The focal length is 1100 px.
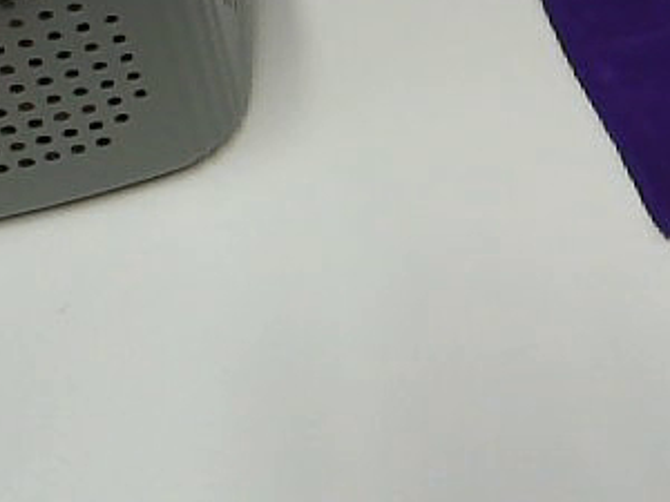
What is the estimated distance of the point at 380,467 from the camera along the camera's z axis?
15.26 inches

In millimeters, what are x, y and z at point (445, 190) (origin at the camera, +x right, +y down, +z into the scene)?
(45, -25, 449)

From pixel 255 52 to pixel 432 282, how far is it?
0.15 meters

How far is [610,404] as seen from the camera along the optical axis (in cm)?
38.7

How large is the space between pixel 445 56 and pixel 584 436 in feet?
0.62

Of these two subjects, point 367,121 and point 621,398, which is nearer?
point 621,398

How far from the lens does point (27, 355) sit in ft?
1.43

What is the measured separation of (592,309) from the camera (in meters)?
0.41

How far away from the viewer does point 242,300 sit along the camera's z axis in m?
0.43

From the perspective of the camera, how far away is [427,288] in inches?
16.70

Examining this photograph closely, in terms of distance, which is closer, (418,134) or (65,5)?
(65,5)

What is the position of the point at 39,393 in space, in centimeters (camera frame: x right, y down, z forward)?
(-11.0, 5.2, 42.6)

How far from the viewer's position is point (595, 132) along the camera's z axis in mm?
455

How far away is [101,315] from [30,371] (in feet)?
0.11

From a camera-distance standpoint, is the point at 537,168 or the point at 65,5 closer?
the point at 65,5

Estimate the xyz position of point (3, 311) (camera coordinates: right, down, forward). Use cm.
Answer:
(-13.0, 2.3, 44.9)

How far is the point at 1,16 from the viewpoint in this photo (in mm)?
369

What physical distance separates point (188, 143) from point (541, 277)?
0.502 ft

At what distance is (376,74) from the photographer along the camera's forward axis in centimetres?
49.2

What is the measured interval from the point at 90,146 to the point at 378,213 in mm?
117

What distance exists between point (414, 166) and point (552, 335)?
97mm
